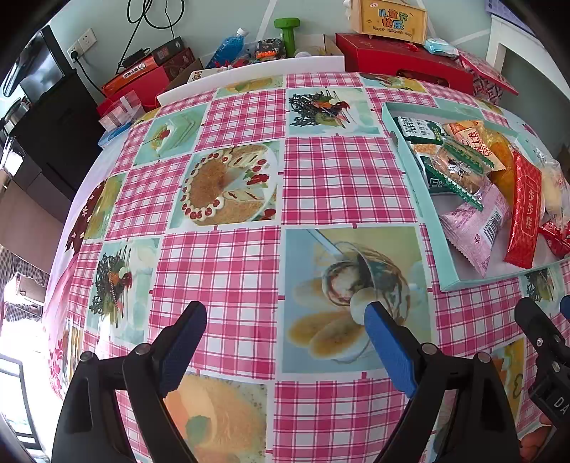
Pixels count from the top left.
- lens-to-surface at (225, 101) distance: 28.8 cm
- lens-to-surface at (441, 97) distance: 23.9 cm
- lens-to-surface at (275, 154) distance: 22.8 cm
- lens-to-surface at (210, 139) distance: 26.2 cm
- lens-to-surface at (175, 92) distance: 34.5 cm
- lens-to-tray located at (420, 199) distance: 16.8 cm
